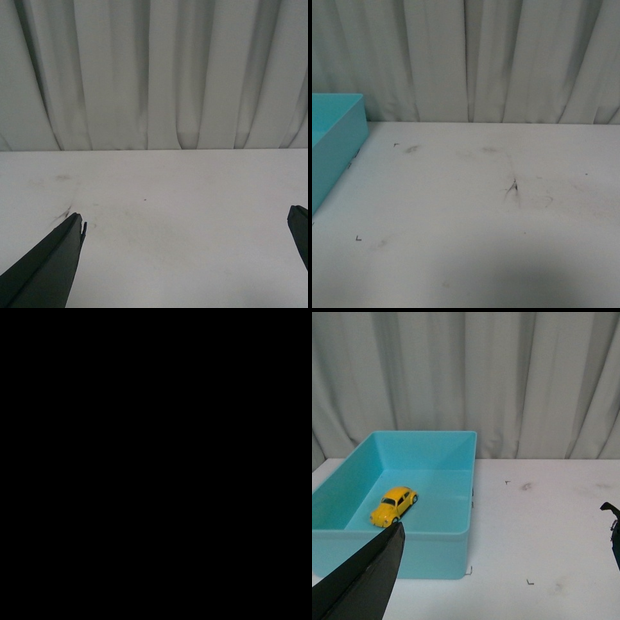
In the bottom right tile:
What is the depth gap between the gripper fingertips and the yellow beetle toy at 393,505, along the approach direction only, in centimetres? That'd be 28.3 centimetres.
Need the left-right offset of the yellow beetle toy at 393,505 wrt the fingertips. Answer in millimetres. Approximately 161 millimetres to the left.
